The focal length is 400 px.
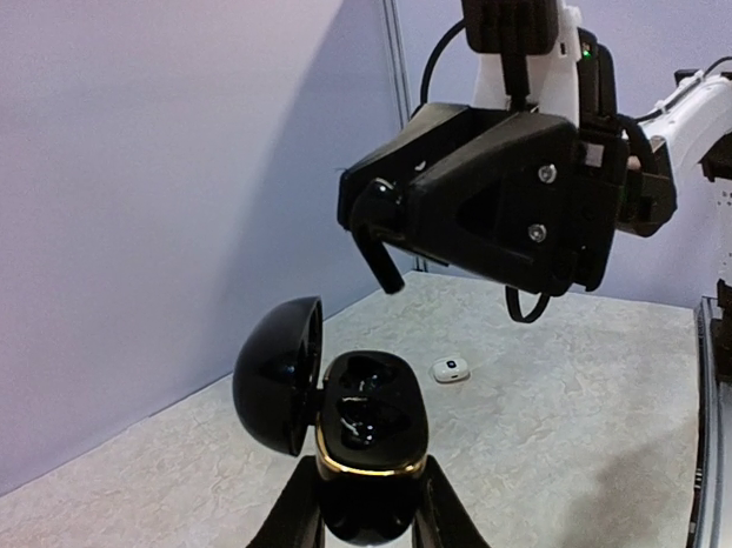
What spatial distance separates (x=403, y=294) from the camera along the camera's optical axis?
2.984ft

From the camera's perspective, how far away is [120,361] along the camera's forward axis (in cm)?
53.7

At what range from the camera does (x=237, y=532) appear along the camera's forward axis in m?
0.353

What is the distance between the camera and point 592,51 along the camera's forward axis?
18.2 cm

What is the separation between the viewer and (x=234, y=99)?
634mm

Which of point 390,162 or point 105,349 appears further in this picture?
point 105,349

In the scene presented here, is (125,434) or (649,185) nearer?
(649,185)

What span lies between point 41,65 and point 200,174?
12.60 inches

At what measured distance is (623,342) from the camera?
57.3cm

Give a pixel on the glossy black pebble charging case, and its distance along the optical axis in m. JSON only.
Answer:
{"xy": [367, 420], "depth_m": 0.076}

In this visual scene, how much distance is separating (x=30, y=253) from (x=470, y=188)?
583mm

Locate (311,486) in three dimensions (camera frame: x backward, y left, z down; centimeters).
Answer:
(-7.7, 1.2, 4.5)

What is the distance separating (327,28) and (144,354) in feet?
2.446

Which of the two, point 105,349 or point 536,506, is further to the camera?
point 105,349

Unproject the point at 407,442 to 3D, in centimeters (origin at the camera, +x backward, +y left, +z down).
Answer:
(-7.2, -0.8, 3.2)

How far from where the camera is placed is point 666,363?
0.492m

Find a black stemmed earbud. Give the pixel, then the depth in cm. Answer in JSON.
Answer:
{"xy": [379, 240], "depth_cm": 10.5}

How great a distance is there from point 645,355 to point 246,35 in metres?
0.881

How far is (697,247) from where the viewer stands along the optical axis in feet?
2.033
